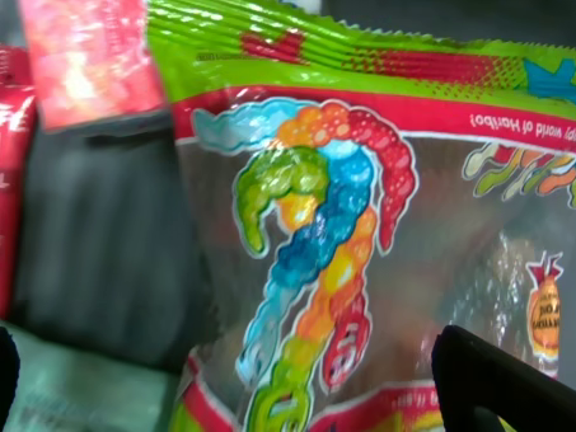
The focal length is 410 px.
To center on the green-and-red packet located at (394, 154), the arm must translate right.
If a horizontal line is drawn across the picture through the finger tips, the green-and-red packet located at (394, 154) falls above it.
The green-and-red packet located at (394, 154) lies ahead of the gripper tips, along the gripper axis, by 12 millimetres.
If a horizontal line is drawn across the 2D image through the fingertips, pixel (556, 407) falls below it.
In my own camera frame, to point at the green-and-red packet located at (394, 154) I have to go up.
